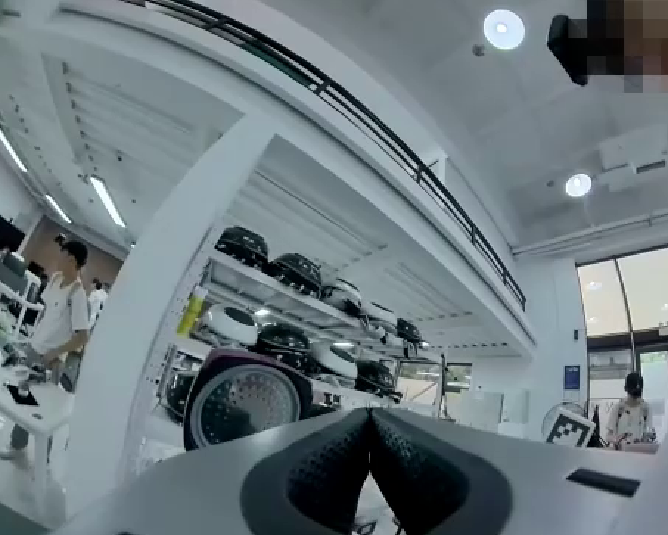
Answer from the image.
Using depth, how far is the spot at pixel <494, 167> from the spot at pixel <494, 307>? Estimated: 2927 mm.
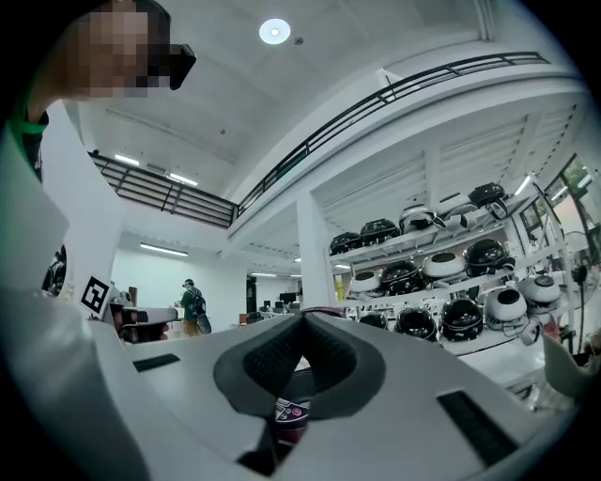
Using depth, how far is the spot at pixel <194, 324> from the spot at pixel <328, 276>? Estimated: 2834 mm.
